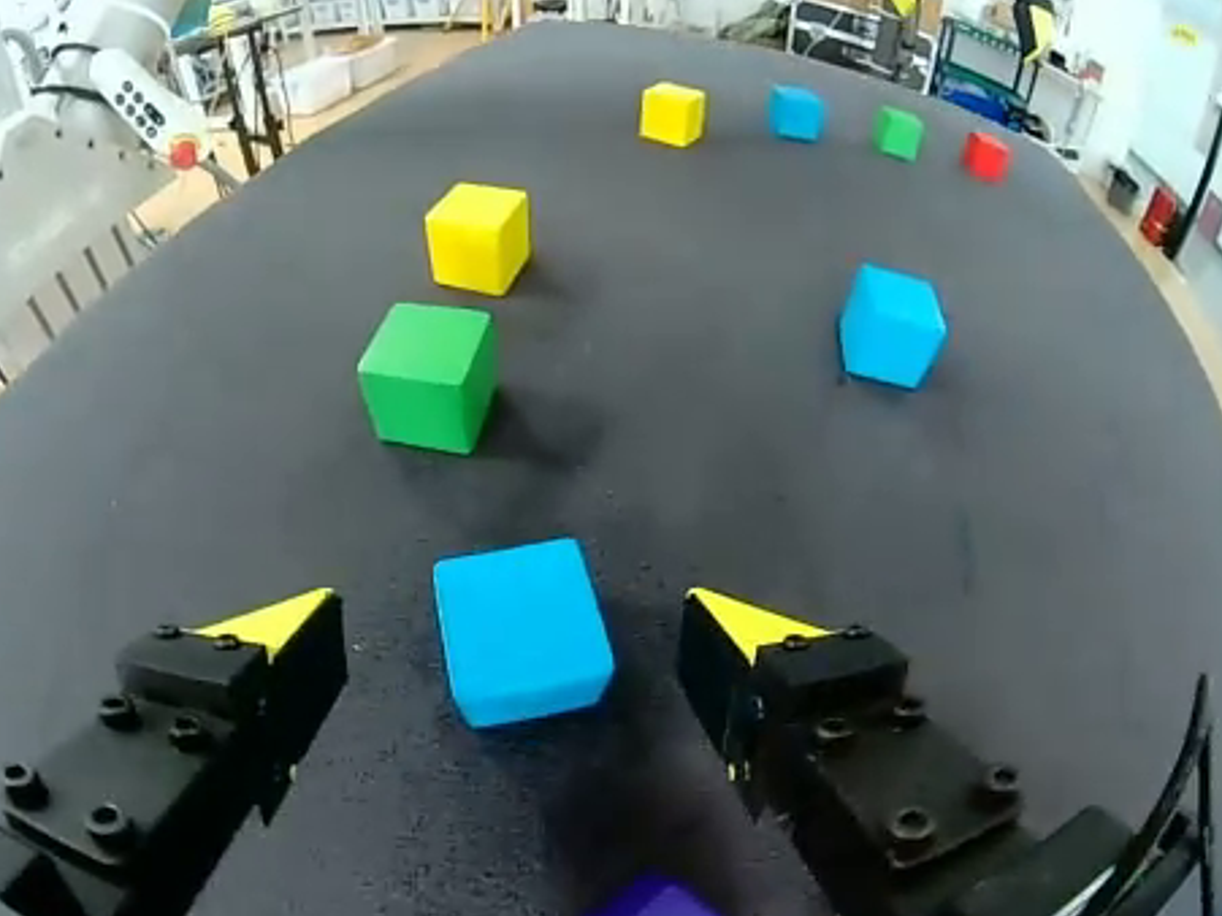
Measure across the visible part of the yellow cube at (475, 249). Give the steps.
True span ≈ 4.0 cm
Edges: (471, 289), (484, 186)
Span in the image = √((484 − 471)² + (289 − 186)²) = 104 px
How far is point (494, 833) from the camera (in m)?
0.095
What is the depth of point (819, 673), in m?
0.063
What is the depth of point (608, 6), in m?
3.297
